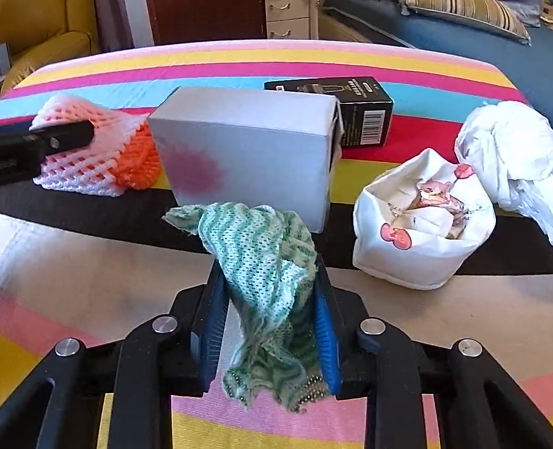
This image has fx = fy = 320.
Input: If you measured from the camera, would pixel (66, 390) or pixel (166, 119) be closer?
Output: Pixel (66, 390).
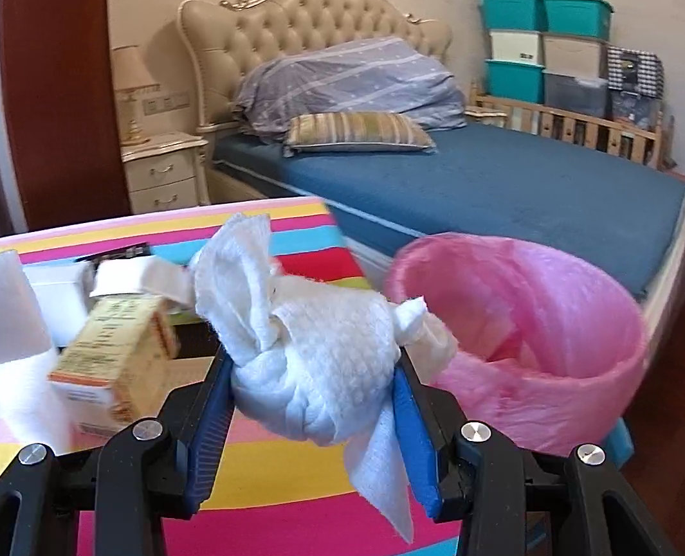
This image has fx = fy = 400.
Input: If you measured from the camera, would pixel (364, 346) or pixel (246, 85) be closer?
Output: Pixel (364, 346).
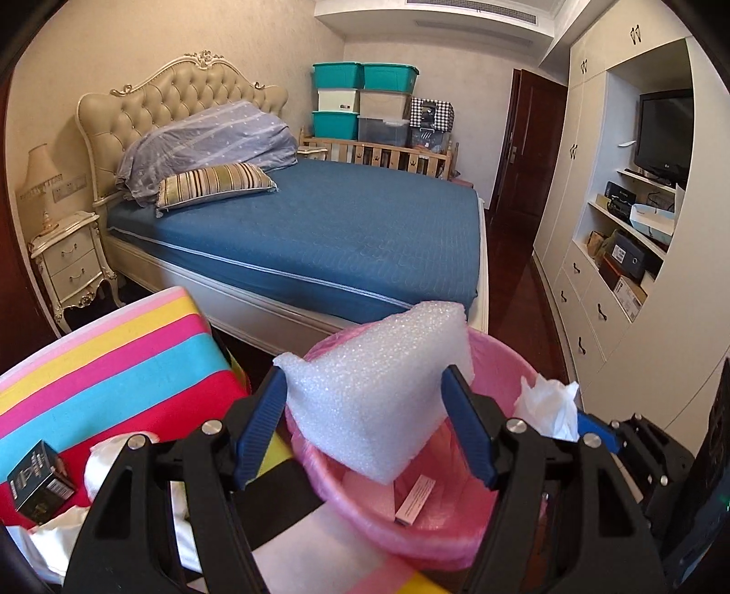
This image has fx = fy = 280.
Input: If you measured from the camera, would pixel (461, 234) or pixel (321, 169) be closer?
Output: Pixel (461, 234).
